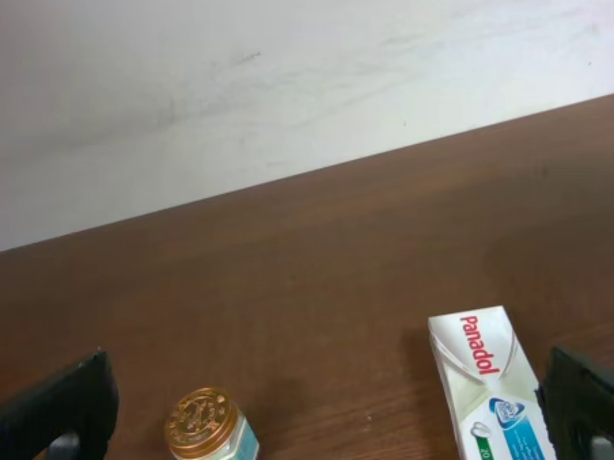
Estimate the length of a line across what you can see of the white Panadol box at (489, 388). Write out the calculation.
Physical span ≈ 5.1 cm
Opposite edges: (447, 400), (536, 377)
Apparent span = √((536 - 447)² + (400 - 377)²) = 92 px
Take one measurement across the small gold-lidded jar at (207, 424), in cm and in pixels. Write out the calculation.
Physical span ≈ 4.5 cm
Opposite edges: (166, 424), (247, 424)
Apparent span = 247 - 166 = 81 px
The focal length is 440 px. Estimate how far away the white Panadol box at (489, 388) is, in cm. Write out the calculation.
Distance = focal length · physical span / apparent span = 440 · 5.1 / 92 = 24.4 cm
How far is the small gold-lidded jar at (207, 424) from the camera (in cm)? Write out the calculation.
Distance = focal length · physical span / apparent span = 440 · 4.5 / 81 = 24.4 cm
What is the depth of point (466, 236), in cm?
41.7
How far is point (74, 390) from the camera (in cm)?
8.0
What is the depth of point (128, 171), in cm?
62.1
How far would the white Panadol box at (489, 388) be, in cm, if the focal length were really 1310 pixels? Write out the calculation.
Distance = focal length · physical span / apparent span = 1310 · 5.1 / 92 = 72.6 cm
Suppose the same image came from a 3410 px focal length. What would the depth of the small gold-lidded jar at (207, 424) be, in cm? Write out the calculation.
Distance = focal length · physical span / apparent span = 3410 · 4.5 / 81 = 189.4 cm
